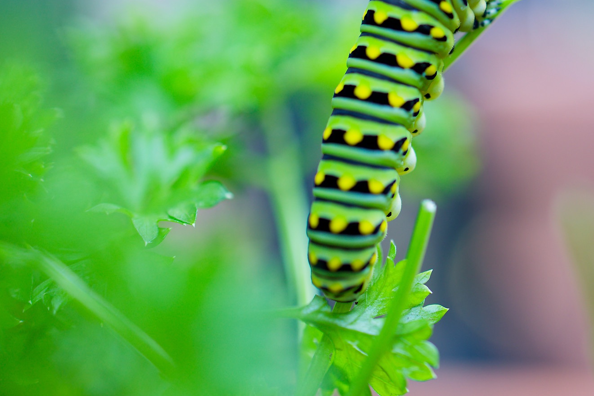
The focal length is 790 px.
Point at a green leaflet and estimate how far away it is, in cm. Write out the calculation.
Position in the image: (155, 176)
Edges: (81, 156), (228, 197)
Size in pixels = sqrt((228 - 81)^2 + (197 - 156)^2) = 153 px
Physical size ≈ 1.7 cm
Depth = focal length * physical size / size in pixels = 790 * 1.7 / 153 = 8.8 cm
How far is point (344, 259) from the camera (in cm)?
7.7
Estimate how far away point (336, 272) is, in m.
0.077
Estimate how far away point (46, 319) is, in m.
0.073
